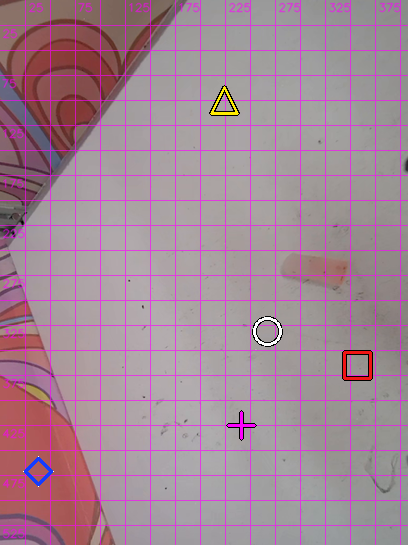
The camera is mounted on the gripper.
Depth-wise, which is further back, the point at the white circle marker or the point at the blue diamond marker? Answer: the point at the blue diamond marker
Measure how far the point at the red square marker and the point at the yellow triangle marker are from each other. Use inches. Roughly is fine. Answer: 8 inches
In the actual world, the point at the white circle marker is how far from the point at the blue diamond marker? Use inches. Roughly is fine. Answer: 14 inches
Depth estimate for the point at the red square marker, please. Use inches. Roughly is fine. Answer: 9 inches
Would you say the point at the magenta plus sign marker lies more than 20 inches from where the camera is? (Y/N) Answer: N
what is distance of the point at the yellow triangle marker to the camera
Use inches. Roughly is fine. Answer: 11 inches
